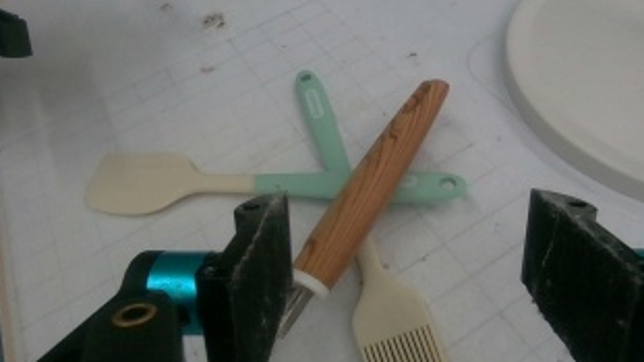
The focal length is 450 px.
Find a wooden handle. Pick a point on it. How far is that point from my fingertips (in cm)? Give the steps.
Where the fingertips would meet: at (398, 232), depth ≈ 11.2 cm
Wooden handle: at (338, 232), depth ≈ 17.8 cm
Forward = object depth − fingertip depth = 17.8 − 11.2 = 6.6 cm
Right of the fingertips ≈ -1.9 cm
Down from the fingertips ≈ 0.4 cm
Total distance = √(forward² + right² + down²) = √(6.6² + (-1.9)² + 0.4²) = 6.9 cm
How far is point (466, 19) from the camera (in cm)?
29.3
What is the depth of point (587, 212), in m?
0.089
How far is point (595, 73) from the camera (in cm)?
23.8
